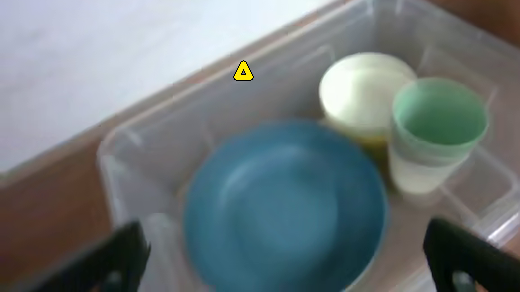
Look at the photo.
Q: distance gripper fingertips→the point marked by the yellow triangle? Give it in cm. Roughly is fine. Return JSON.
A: {"result_cm": 26}
